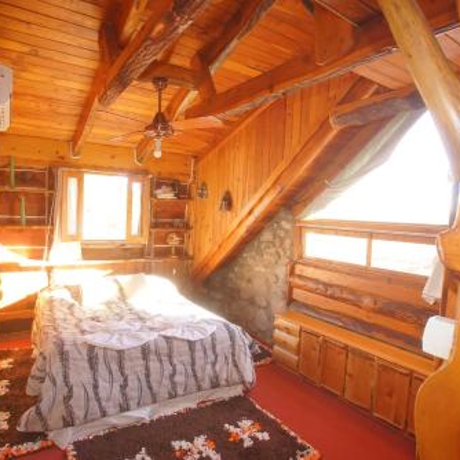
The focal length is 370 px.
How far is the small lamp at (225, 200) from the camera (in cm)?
489.1
